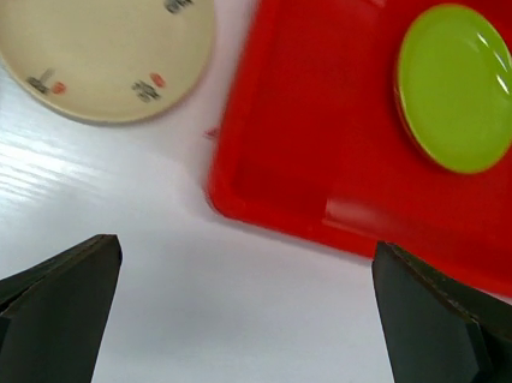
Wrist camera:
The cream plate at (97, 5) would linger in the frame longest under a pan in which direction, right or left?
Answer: left
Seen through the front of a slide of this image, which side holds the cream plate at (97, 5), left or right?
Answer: left
